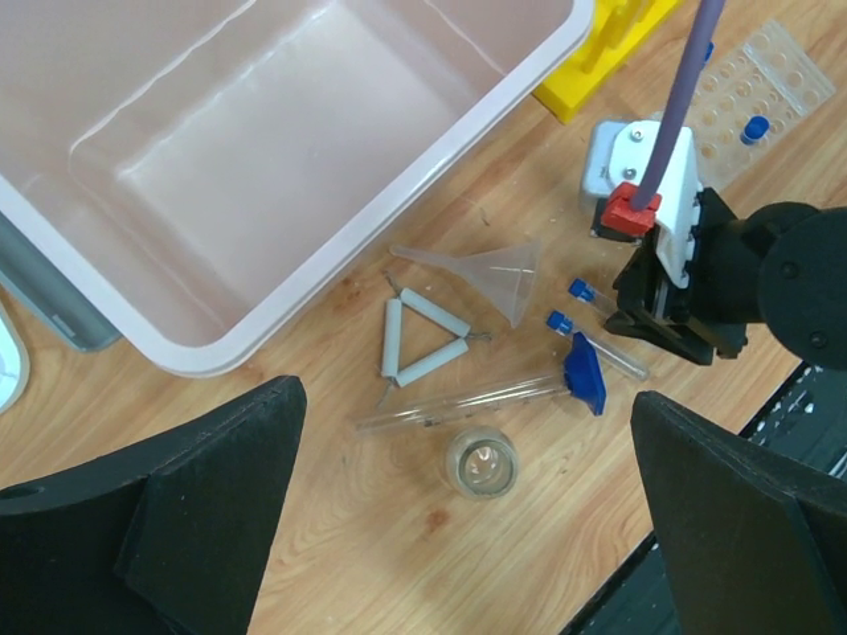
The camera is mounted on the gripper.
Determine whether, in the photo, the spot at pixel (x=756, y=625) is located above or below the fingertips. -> below
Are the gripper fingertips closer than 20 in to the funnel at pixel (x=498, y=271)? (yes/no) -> yes
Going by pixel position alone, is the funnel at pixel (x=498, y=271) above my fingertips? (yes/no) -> yes
